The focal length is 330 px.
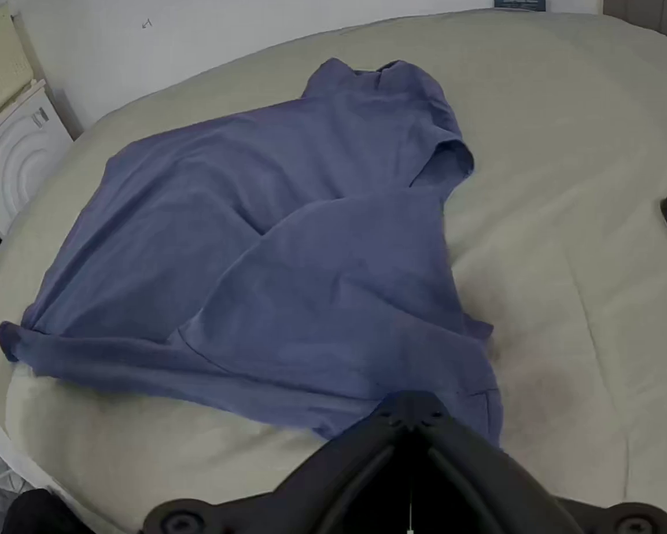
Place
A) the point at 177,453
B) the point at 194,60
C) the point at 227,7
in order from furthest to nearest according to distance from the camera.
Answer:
the point at 194,60 > the point at 227,7 > the point at 177,453

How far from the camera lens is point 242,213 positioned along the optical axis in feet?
1.085

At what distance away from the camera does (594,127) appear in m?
0.261

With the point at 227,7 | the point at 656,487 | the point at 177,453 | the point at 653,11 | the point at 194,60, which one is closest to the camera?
the point at 656,487

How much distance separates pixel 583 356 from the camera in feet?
0.512

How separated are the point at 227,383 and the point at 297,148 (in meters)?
0.260

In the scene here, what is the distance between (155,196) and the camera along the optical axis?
0.413 m

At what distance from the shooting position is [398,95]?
1.206 feet

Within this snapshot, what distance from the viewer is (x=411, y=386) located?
16.5 cm

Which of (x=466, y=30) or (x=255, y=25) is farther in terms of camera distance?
(x=255, y=25)

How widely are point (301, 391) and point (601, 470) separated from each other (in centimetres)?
18.6

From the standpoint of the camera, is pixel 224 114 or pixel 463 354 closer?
pixel 463 354

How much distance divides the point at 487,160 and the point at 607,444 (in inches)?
10.33

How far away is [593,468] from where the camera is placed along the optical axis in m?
0.119

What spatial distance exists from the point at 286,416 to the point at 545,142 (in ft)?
1.113

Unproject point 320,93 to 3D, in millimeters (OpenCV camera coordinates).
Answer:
(-28, -236, 416)

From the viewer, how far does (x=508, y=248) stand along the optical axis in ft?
0.715

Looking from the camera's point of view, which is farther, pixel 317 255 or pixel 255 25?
pixel 255 25

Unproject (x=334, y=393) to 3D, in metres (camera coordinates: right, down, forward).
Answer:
(-0.002, 0.076, 0.192)

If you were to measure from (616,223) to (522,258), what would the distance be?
9.5 cm

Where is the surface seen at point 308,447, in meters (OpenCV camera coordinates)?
(-0.020, 0.108, 0.183)

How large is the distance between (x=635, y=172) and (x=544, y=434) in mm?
263

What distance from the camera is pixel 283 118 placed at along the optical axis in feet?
1.337
